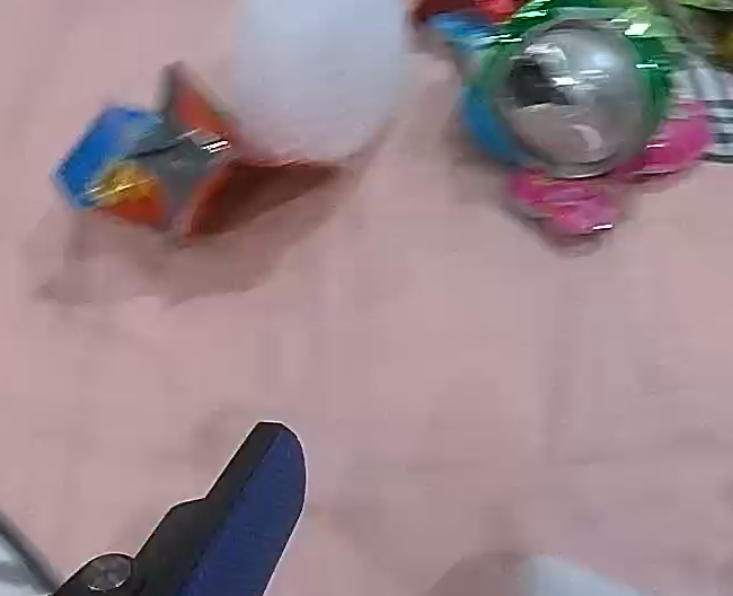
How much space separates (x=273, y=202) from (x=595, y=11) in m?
0.140

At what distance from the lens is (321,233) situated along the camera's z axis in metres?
0.249

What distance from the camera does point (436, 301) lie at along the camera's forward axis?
9.02 inches

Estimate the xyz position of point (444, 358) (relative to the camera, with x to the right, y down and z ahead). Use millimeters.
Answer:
(24, 19, 215)

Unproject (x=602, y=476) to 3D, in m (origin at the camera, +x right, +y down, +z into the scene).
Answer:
(0.065, 0.052, 0.187)

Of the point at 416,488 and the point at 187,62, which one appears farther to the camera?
the point at 187,62

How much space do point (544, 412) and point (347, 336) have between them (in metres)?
0.065

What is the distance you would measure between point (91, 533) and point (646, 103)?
228 mm

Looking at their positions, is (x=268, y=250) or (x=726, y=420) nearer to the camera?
(x=726, y=420)

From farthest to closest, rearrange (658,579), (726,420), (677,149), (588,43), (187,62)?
1. (187,62)
2. (677,149)
3. (588,43)
4. (726,420)
5. (658,579)

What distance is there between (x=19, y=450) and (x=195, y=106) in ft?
0.416

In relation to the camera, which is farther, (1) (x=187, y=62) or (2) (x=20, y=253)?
(1) (x=187, y=62)

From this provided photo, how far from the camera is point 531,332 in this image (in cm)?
22.0

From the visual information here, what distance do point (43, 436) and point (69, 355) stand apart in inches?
1.19

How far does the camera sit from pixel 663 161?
0.853 feet

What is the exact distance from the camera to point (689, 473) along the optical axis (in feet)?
0.608

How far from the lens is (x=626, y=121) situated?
229 mm

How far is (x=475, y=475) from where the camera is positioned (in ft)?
0.622

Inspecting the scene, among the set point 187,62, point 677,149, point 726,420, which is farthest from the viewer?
point 187,62

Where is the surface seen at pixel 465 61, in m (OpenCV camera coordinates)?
(0.042, -0.107, 0.304)

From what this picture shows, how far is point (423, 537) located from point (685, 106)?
21.7 cm

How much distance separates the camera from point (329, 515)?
0.184 meters

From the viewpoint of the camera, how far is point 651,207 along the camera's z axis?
25.5 cm
